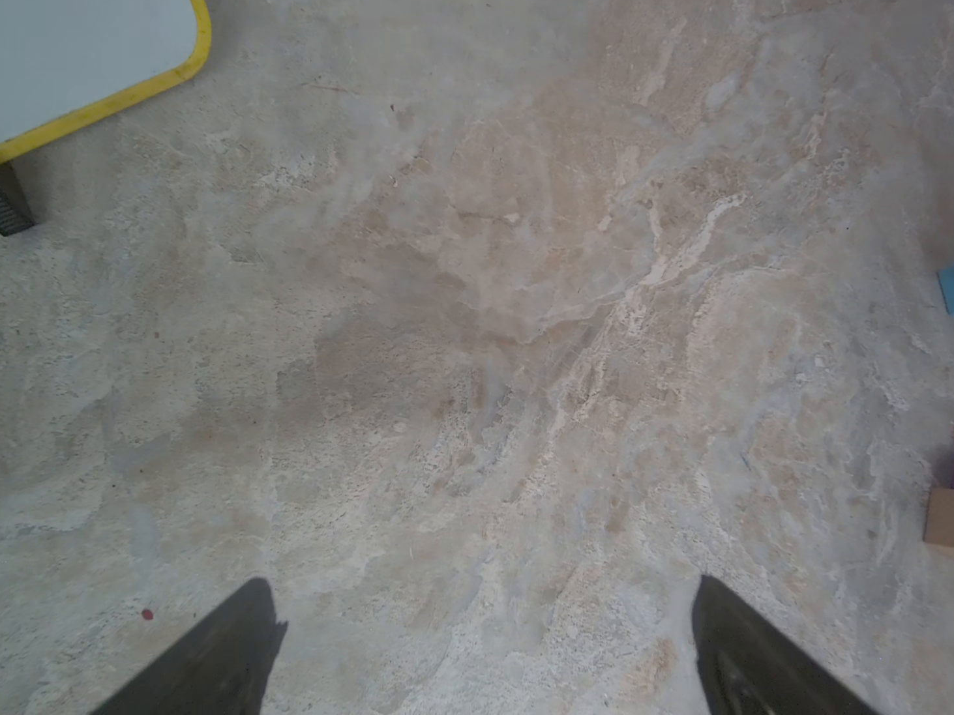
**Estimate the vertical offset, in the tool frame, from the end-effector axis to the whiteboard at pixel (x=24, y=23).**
It's 11.6 cm up.

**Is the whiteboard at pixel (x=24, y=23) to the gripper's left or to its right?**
For the whiteboard at pixel (x=24, y=23), it's left.

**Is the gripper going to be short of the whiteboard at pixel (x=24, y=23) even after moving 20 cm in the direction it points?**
No

